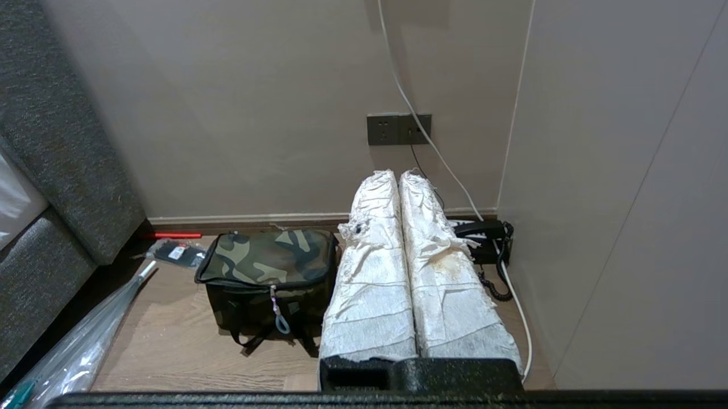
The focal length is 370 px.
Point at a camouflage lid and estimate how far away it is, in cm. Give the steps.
Position in the image: (274, 257)
Edges: (209, 258), (331, 258)
Span in the image = 331 - 209 = 122 px
Physical span ≈ 30.5 cm
Depth = focal length × physical span / span in the image = 370 × 30.5 / 122 = 92.5 cm
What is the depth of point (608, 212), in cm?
58.2
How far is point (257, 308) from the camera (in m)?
0.853
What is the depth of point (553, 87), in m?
0.751
